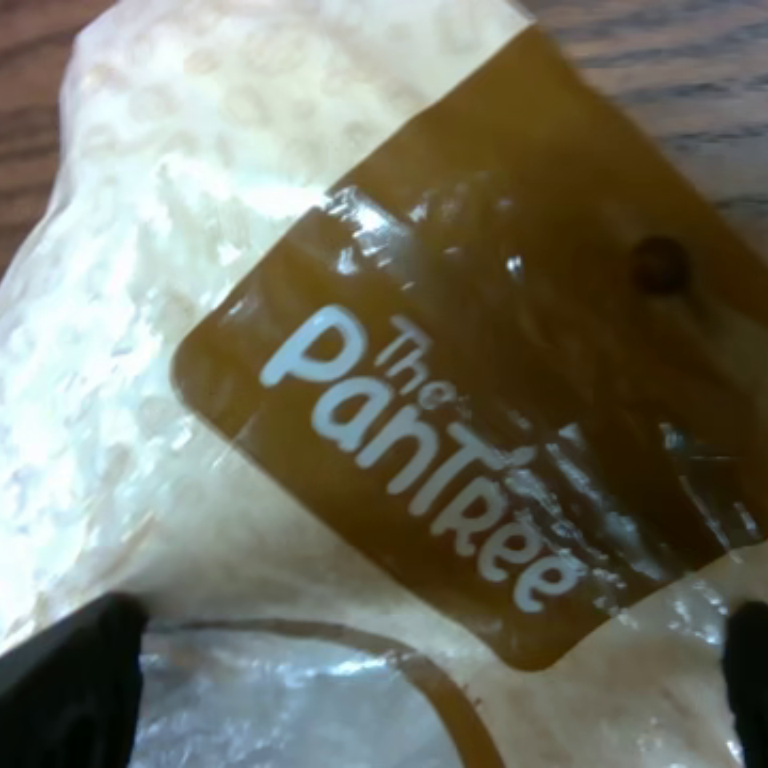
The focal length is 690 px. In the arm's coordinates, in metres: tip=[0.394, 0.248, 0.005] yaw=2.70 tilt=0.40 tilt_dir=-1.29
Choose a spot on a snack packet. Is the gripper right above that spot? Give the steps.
Snack packet: pixel (406, 404)
Where the gripper would land: (454, 626)
Offset right in the picture: about -0.006 m
Offset up in the picture: about 0.032 m
Picture right, in the arm's axes = (cos(yaw), sin(yaw)) = (cos(2.70), sin(2.70)) = (-0.904, 0.427)
Picture up, in the arm's axes = (-sin(yaw), cos(yaw)) = (-0.427, -0.904)
Move = offset right * picture right + offset up * picture up = -0.006 * (-0.904, 0.427) + 0.032 * (-0.427, -0.904) = (-0.008, -0.031) m
Goal = tip + move = (0.394, 0.248) + (-0.008, -0.031) = (0.386, 0.217) m
Distance to move = sqrt((-0.008)^2 + (-0.031)^2) = 0.032 m
Lined up (within 0.02 m)? 0.032 >= 0.02, so no
